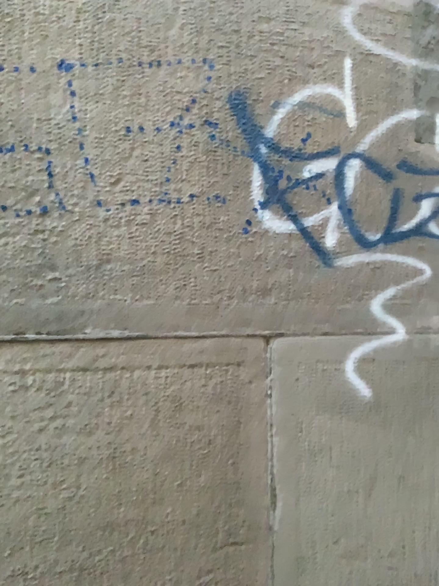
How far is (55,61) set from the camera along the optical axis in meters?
1.04

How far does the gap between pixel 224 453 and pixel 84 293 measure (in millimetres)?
480

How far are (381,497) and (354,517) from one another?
0.09m

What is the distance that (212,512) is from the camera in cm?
109

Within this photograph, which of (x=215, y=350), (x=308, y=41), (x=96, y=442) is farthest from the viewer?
(x=308, y=41)

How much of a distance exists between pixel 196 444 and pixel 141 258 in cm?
43

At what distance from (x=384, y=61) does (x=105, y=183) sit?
787 mm

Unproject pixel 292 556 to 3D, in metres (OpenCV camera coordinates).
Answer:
(0.18, 0.64, 1.15)

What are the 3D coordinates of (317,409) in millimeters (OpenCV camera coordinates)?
(240, 298, 1168)

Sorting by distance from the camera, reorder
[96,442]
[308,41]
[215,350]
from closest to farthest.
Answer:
[96,442], [215,350], [308,41]

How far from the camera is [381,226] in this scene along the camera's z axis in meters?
1.23

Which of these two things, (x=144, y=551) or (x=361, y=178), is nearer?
(x=144, y=551)

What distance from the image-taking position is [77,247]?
1.04 meters

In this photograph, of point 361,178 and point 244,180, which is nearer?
point 244,180

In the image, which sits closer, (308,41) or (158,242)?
(158,242)

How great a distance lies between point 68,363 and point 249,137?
66 centimetres

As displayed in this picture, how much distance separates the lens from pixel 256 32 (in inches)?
45.9

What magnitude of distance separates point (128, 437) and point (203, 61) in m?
0.87

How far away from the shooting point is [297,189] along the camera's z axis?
118 cm

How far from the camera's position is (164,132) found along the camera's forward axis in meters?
1.10

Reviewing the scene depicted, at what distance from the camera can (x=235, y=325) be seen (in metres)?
1.13

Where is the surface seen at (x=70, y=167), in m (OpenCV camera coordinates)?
(-0.32, -0.26, 1.04)

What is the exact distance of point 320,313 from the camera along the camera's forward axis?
1.18 metres
